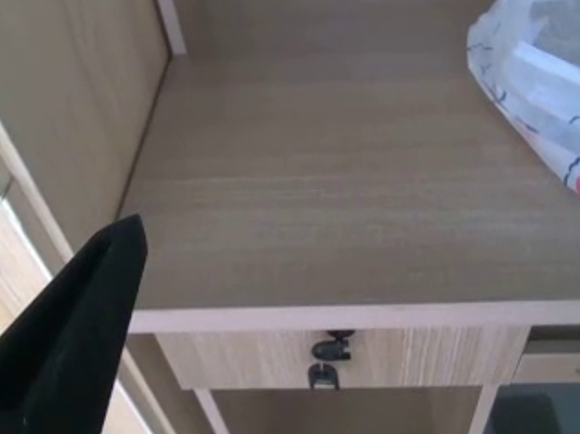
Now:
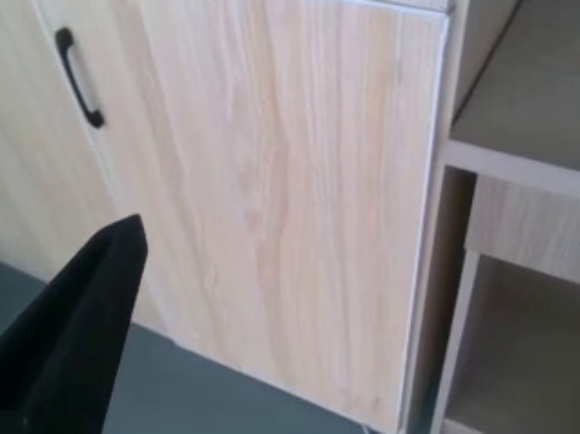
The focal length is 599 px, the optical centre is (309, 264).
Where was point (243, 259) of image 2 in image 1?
out of view
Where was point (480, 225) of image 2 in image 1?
[184, 369]
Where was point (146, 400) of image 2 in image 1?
out of view
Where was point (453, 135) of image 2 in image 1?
hidden
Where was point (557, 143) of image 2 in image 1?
[215, 273]
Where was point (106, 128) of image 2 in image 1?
out of view
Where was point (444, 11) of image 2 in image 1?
out of view
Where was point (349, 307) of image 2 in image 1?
out of view
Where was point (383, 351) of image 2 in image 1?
out of view
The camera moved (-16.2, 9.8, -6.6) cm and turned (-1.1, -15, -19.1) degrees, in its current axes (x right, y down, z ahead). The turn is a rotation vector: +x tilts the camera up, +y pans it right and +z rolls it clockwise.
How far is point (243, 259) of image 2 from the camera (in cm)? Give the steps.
Match in image 1: out of view, so can't triangulate
Estimated depth ≈ 78.4 cm
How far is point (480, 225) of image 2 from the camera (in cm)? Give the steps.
Match in image 1: (184, 369)
Lens distortion: small
With the camera's turn undone = (184, 369) rotated by (1.1, 15, 19.1) degrees = (315, 335)
Disparity in x = 315 - 480 = -165 px
Pixels from centre = 315 - 309 = 6 px
Depth = (focal length * move right - pixels from centre * move ahead) / disparity = (599 * (-16.2) - 6 * (-6.6)) / (-165) = (-9703.8 - (-39.6)) / (-165) = -9664.2 / (-165) = 58.6 cm
